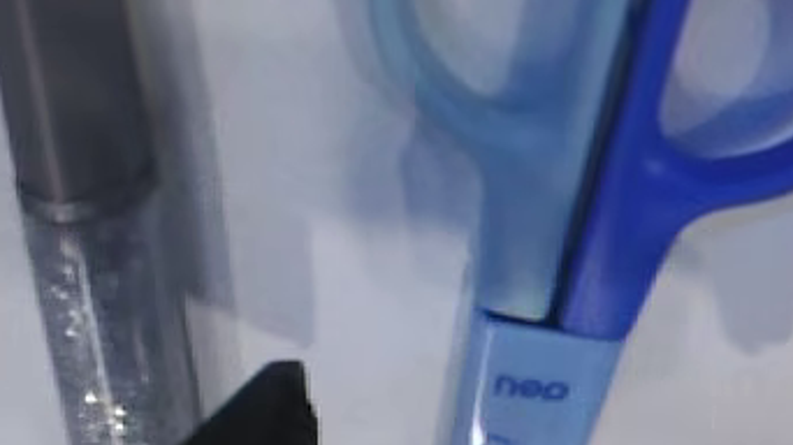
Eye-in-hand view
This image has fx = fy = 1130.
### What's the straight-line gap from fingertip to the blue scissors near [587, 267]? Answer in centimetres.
approx. 1.4 centimeters

